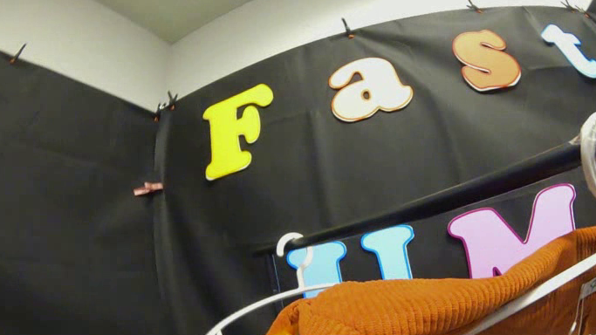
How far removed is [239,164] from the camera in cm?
88.0

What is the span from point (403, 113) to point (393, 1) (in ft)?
3.794

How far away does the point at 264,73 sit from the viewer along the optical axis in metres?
0.994

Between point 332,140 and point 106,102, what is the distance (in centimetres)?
97.1

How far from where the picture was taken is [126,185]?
910mm

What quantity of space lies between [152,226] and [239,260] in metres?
0.416

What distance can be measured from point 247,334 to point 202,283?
23.6 cm

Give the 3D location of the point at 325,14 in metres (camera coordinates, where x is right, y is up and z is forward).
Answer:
(0.151, 1.080, 1.479)

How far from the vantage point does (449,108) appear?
0.653 meters

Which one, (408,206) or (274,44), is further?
(274,44)

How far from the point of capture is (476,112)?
0.616 meters

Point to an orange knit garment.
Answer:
[453, 305]

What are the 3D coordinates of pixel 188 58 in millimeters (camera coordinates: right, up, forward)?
(-842, 966, 1896)

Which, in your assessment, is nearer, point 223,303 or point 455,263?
point 455,263

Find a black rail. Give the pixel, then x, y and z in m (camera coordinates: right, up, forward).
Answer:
[522, 174], at (0.152, -0.001, 0.145)

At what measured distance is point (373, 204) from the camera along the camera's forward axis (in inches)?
26.09

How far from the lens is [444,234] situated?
55.2cm

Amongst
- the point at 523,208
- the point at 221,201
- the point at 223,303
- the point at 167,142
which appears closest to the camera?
the point at 523,208

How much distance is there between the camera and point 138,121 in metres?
1.097
